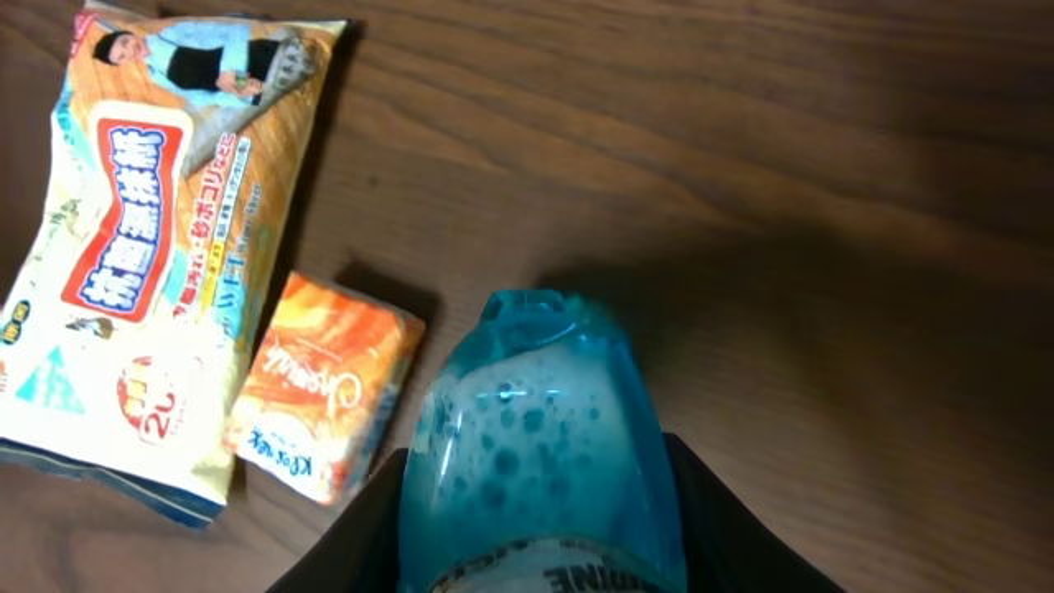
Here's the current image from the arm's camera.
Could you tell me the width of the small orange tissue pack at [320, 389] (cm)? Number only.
5.4
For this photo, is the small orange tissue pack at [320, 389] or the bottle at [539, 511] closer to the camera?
bottle
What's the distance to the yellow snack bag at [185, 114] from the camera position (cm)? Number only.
21.3
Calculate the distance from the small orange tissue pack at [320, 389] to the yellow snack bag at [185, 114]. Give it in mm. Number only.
126
